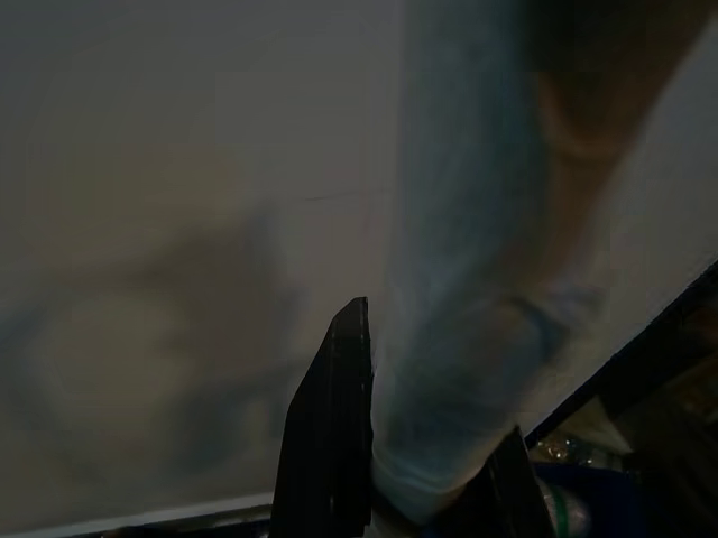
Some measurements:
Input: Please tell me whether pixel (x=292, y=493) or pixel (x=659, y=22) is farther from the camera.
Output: It would be pixel (x=659, y=22).
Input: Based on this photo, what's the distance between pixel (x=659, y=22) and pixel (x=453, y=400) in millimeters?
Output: They're about 111 mm apart.
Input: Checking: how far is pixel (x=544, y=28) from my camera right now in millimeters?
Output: I'd estimate 71 mm.
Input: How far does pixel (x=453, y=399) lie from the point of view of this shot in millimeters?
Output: Its depth is about 63 mm.
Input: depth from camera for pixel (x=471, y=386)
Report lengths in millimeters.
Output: Roughly 63 mm.
